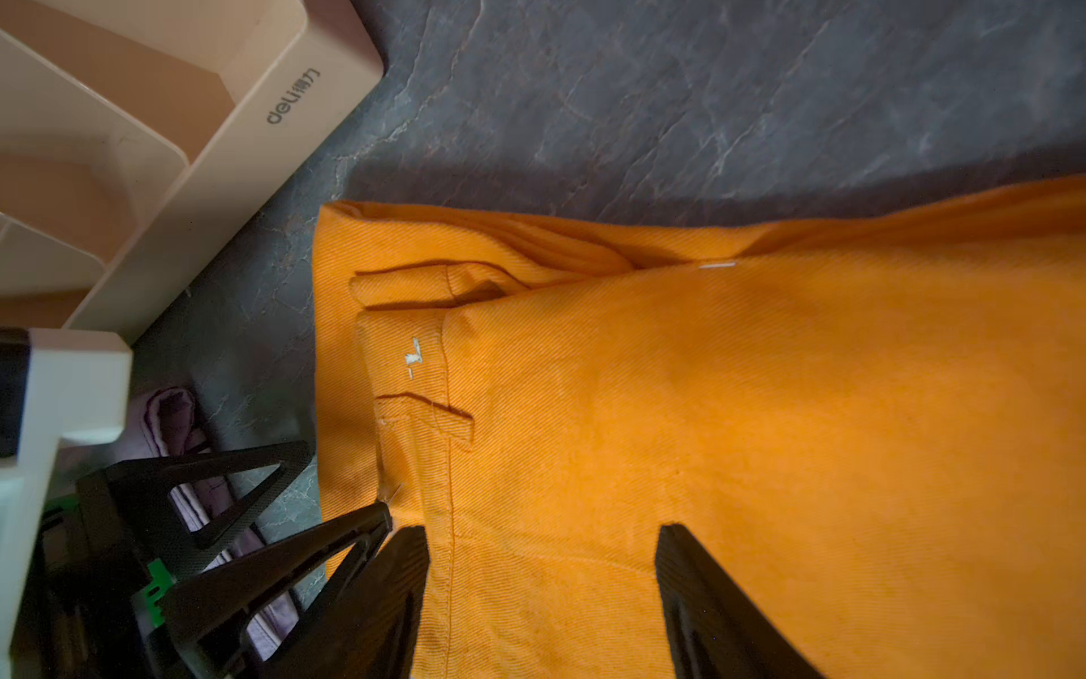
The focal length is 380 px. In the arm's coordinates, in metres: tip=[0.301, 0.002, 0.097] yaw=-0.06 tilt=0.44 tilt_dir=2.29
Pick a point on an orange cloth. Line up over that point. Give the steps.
Orange cloth: at (816, 390)
Going straight down, the gripper lands at: (587, 446)
Gap right in the image ~ 0.077 m
Gap up in the image ~ 0.028 m
Image right, in the arm's axes = (cos(yaw), sin(yaw)) = (cos(-0.06), sin(-0.06)) = (0.998, -0.060)
Image up, in the arm's axes = (-sin(yaw), cos(yaw)) = (0.060, 0.998)
Move = gap right * image right + gap up * image up = 0.077 * (0.998, -0.060) + 0.028 * (0.060, 0.998) = (0.079, 0.023) m
Target = tip + move = (0.301, 0.002) + (0.079, 0.023) = (0.380, 0.025) m
Length of the move = sqrt(0.079**2 + 0.023**2) = 0.082 m
Lined up before the move (within 0.02 m)? 0.082 >= 0.02, so no
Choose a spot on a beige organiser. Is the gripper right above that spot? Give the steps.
Beige organiser: at (171, 104)
Going straight down, the gripper lands at: (587, 446)
Gap right in the image ~ -0.184 m
Gap up in the image ~ 0.133 m
Image right, in the arm's axes = (cos(yaw), sin(yaw)) = (cos(-0.06), sin(-0.06)) = (0.998, -0.060)
Image up, in the arm's axes = (-sin(yaw), cos(yaw)) = (0.060, 0.998)
Move = gap right * image right + gap up * image up = -0.184 * (0.998, -0.060) + 0.133 * (0.060, 0.998) = (-0.176, 0.144) m
Target = tip + move = (0.301, 0.002) + (-0.176, 0.144) = (0.125, 0.146) m
Length of the move = sqrt((-0.176)**2 + 0.144**2) = 0.227 m
Lined up (within 0.02 m)? 0.227 >= 0.02, so no
